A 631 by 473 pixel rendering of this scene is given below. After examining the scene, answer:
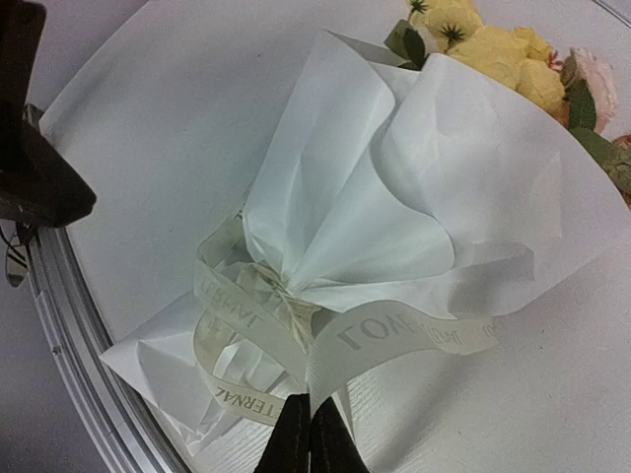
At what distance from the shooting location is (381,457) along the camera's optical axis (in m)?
0.223

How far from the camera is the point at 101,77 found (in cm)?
43.8

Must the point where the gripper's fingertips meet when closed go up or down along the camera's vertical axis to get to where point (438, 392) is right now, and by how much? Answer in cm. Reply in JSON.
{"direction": "down", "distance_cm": 6.6}

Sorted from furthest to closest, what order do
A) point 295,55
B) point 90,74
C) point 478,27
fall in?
1. point 90,74
2. point 295,55
3. point 478,27

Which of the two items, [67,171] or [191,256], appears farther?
[191,256]

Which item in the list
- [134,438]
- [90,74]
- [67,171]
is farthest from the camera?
[90,74]

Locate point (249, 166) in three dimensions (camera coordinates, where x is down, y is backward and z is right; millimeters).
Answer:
(-67, -313, -55)

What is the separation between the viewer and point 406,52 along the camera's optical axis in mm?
248

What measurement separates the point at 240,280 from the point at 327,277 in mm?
58

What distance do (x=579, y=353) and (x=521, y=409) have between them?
6.5 centimetres

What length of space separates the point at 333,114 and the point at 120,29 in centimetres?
54.3

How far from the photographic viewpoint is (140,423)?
0.275 m

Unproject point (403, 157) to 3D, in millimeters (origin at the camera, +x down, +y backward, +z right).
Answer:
(-39, -158, 46)

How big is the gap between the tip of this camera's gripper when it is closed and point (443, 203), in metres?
0.119

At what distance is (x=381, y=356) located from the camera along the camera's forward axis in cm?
9.5

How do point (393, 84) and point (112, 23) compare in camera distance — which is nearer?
point (393, 84)

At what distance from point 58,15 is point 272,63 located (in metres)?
0.430

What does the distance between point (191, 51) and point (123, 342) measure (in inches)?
14.22

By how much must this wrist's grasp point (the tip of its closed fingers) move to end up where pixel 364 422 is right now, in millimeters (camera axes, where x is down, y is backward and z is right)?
(92, -140, 41)

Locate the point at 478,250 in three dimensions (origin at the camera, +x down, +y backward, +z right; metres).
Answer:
(0.007, -0.168, 0.092)

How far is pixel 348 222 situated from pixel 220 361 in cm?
12.4

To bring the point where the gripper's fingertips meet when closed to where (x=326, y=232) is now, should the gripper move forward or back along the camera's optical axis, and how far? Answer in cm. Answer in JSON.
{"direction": "forward", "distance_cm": 9.2}

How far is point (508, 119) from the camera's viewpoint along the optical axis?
13.5 centimetres

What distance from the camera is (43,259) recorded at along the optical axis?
1.212 ft

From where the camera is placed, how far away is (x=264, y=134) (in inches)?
12.46

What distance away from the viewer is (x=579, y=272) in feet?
0.694

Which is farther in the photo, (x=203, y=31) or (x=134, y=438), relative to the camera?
(x=203, y=31)
